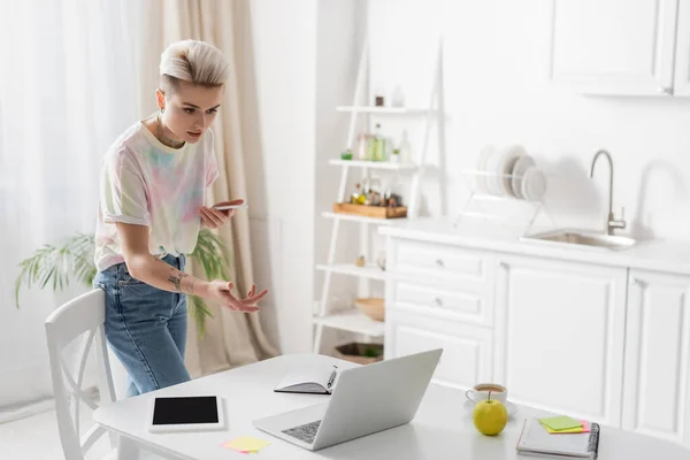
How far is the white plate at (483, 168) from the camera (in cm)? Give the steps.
Edge pixels: (487, 144), (482, 193)
Physical size ≈ 21.3 cm
Apparent size = √((487 − 482)² + (193 − 144)²) = 49 px
Focal length ≈ 920 px
Depth = focal length × physical size / apparent size = 920 × 21.3 / 49 = 399.9 cm
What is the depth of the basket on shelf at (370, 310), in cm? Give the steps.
Edge pixels: (355, 304), (384, 304)
Physical size ≈ 14.1 cm
Apparent size = 384 − 355 = 29 px
Depth = focal length × physical size / apparent size = 920 × 14.1 / 29 = 447.3 cm
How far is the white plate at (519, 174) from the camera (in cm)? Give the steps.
Edge pixels: (528, 155), (513, 194)
Physical size ≈ 18.0 cm
Apparent size = √((528 − 513)² + (194 − 155)²) = 42 px
Depth = focal length × physical size / apparent size = 920 × 18.0 / 42 = 394.3 cm
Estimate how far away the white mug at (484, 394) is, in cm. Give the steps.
Edge pixels: (465, 393), (507, 392)
Physical size ≈ 9.5 cm
Apparent size = √((507 − 465)² + (393 − 392)²) = 42 px
Depth = focal length × physical size / apparent size = 920 × 9.5 / 42 = 208.1 cm
